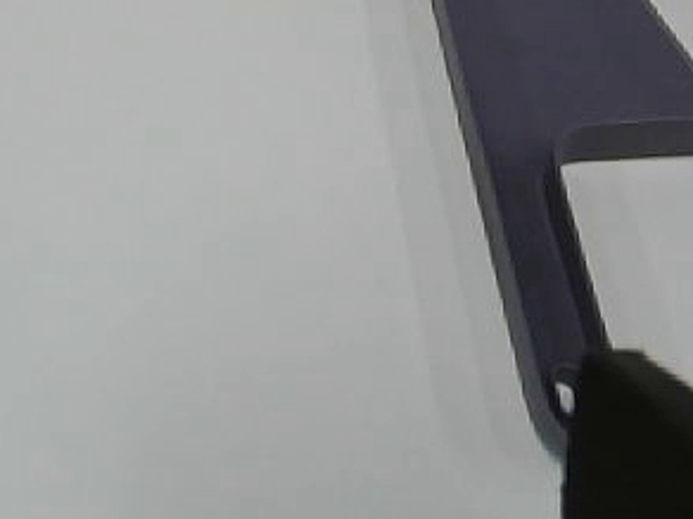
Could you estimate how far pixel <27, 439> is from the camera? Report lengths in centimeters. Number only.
39.9
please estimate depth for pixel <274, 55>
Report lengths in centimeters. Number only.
51.4
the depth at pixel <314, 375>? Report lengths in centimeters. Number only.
42.0
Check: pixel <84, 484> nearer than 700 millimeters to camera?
yes
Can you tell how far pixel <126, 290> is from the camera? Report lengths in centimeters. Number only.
43.7
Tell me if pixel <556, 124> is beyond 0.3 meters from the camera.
yes
